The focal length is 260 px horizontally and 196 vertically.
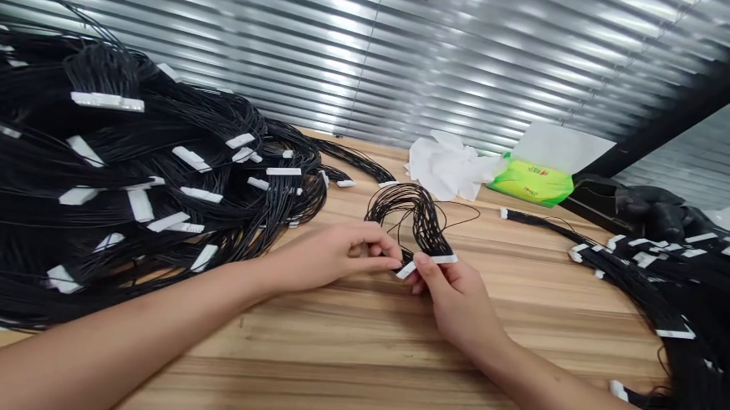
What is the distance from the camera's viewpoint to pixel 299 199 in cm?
31.0

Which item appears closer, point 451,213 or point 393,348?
point 393,348

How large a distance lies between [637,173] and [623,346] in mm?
598

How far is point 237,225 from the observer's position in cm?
25.6

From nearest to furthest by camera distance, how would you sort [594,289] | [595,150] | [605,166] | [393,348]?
[393,348]
[594,289]
[595,150]
[605,166]

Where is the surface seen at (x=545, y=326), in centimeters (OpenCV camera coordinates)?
(19.2, 17.1, 25.9)

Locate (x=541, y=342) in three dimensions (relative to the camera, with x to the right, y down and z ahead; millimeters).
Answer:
(176, 182, 244)

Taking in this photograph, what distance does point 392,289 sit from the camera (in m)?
0.26

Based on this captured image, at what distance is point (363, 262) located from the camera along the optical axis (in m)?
0.23

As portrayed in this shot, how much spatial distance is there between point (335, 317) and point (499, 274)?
206mm

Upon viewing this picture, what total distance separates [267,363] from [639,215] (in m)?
0.68

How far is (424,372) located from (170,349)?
0.18 metres

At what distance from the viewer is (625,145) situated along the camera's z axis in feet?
1.66

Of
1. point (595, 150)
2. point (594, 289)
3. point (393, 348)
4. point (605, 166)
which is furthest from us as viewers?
point (605, 166)

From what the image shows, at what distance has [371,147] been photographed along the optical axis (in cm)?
49.3

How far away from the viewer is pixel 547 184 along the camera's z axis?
0.45m

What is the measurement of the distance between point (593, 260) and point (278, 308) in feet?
1.38

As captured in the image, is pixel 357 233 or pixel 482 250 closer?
pixel 357 233

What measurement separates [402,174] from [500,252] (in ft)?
0.71

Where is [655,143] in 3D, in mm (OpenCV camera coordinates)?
(548, -155, 475)

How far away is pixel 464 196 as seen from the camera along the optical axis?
41.9 centimetres

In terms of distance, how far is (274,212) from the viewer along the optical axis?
263 mm

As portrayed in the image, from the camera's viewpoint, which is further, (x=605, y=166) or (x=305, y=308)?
(x=605, y=166)
